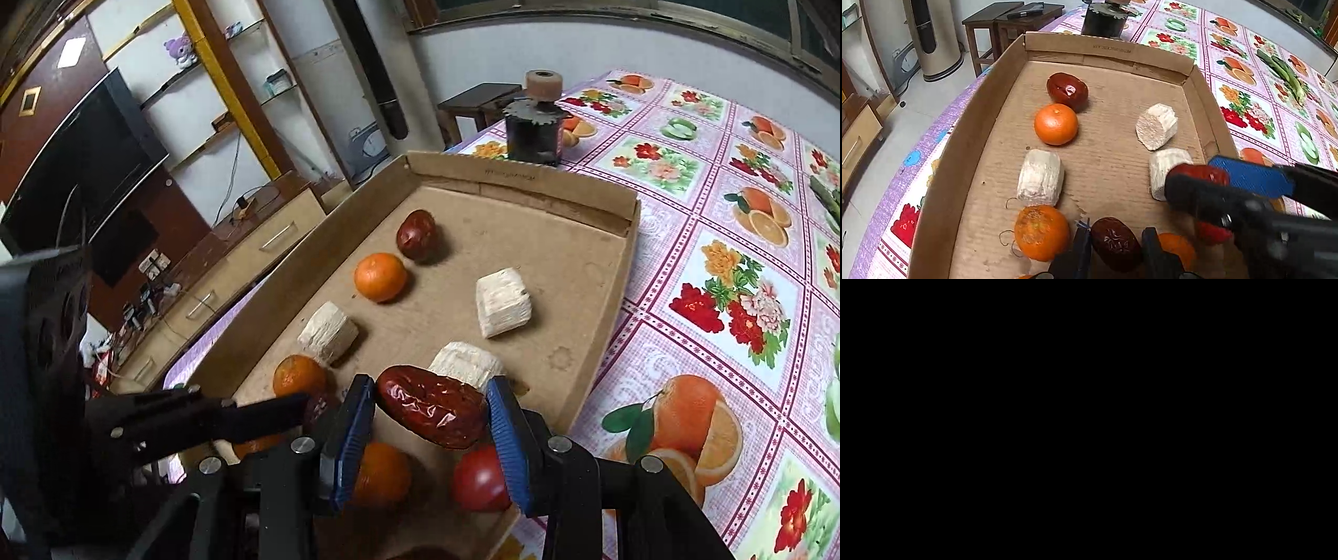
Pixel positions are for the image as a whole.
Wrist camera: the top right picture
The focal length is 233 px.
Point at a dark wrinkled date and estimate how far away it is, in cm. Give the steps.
Pixel: (1116, 248)
Edges: (1099, 256), (1133, 232)
Size in pixels = √((1133 − 1099)² + (256 − 232)²) = 42 px
True size ≈ 2.2 cm
Distance = focal length × true size / size in pixels = 233 × 2.2 / 42 = 12.2 cm
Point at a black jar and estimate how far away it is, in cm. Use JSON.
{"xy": [1106, 20], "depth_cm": 25.6}
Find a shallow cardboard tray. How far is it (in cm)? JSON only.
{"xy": [938, 192], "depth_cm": 11.3}
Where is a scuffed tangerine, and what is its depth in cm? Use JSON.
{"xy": [1041, 233], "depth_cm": 11.5}
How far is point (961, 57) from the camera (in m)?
1.457
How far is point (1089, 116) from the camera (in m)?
0.204
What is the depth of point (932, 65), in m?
1.218
